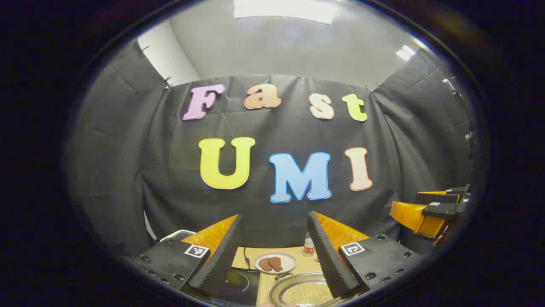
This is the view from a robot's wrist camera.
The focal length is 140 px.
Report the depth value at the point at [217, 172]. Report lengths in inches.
28.2 in
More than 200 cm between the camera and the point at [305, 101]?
no
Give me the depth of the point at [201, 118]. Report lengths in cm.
79.0 cm
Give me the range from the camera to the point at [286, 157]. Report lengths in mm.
739 mm
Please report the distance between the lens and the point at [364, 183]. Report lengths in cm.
72.2 cm
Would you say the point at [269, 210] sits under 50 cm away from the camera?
no
